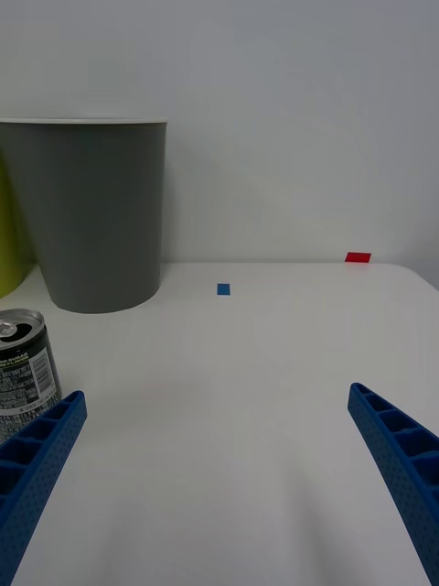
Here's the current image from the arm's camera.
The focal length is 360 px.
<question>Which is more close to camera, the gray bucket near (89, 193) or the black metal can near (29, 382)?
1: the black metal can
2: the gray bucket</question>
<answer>1</answer>
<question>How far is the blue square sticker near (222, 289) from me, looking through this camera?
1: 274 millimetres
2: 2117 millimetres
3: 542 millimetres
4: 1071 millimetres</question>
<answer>3</answer>
